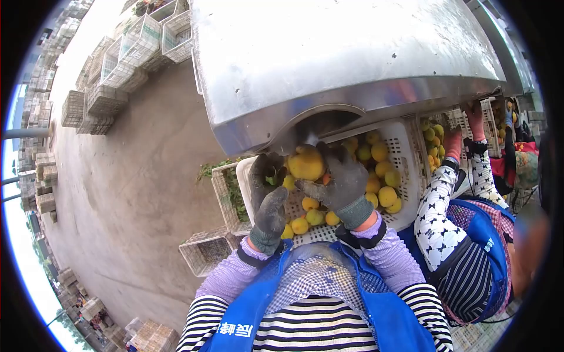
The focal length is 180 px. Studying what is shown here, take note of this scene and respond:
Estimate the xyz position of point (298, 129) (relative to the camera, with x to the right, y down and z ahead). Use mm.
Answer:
(46, -102, 394)

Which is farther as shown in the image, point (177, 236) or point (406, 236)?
point (177, 236)

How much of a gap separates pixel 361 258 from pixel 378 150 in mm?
435

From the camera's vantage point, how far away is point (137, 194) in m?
1.609

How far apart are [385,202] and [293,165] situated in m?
0.424

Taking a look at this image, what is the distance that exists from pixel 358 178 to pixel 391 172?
1.220ft

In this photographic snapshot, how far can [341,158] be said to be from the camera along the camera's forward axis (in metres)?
0.274

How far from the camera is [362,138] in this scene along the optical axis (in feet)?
2.043

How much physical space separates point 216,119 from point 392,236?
0.355 meters

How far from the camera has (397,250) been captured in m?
0.269

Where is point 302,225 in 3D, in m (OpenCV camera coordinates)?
(0.093, 0.189, 0.642)

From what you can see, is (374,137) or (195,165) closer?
(374,137)

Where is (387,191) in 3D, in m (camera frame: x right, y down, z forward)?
(0.366, 0.058, 0.518)

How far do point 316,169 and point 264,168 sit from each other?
0.307ft

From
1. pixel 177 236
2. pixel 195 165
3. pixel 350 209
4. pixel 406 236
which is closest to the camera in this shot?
pixel 350 209

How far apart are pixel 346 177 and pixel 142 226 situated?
2.213 meters

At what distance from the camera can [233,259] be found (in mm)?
316

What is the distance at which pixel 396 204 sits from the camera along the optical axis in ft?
1.764

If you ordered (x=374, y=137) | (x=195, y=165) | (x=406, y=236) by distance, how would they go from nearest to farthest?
1. (x=406, y=236)
2. (x=374, y=137)
3. (x=195, y=165)

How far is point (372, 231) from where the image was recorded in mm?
270

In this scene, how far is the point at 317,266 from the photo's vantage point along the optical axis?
0.797 feet

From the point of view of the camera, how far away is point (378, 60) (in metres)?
0.159
